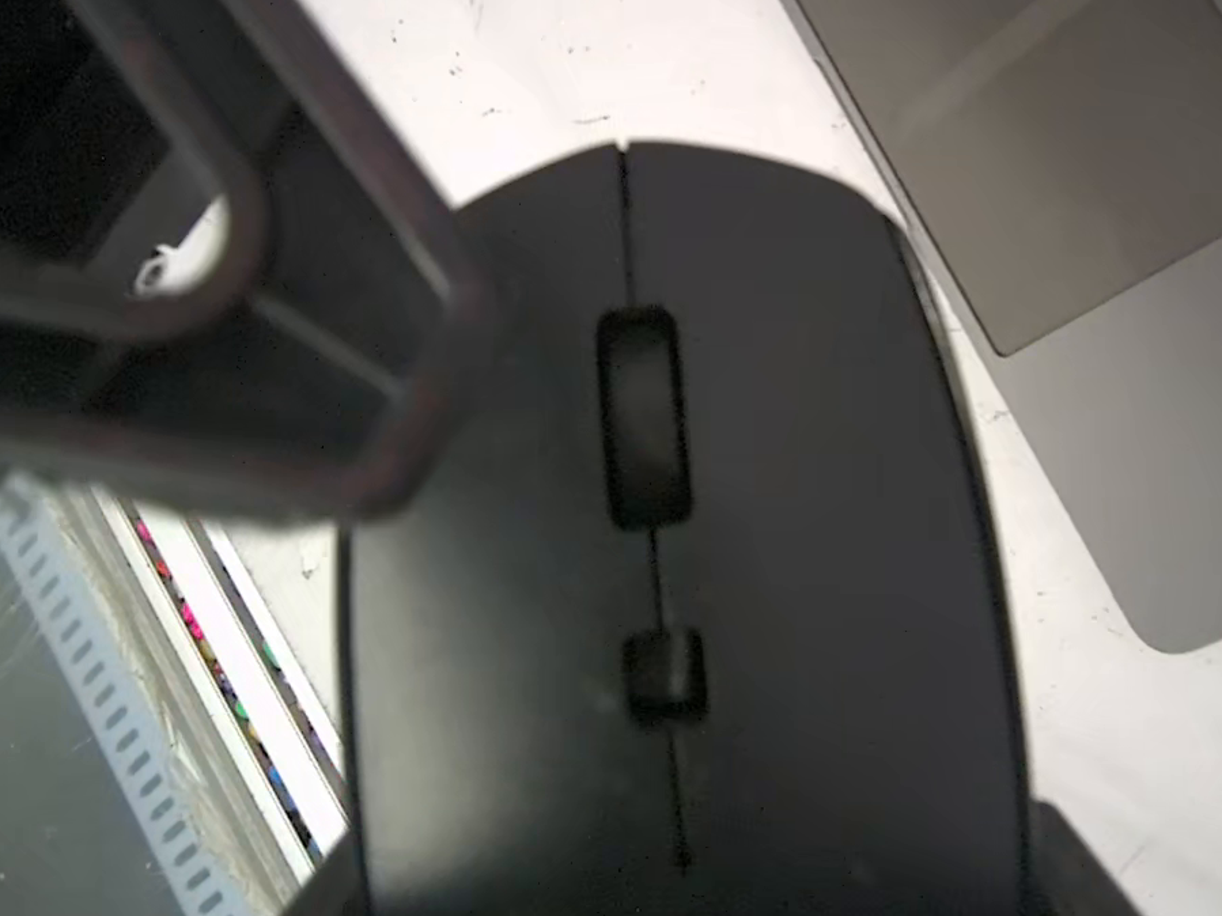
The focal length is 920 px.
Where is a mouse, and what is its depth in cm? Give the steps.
Pixel: (678, 681)
Endpoints: (343, 688), (1009, 640)
Apparent size = sqrt((1009 - 343)^2 + (688 - 640)^2) = 668 px
Actual size: about 5.5 cm
Depth = focal length * actual size / apparent size = 920 * 5.5 / 668 = 7.6 cm
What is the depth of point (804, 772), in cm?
7.1
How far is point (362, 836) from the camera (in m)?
0.074
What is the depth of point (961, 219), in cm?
25.4
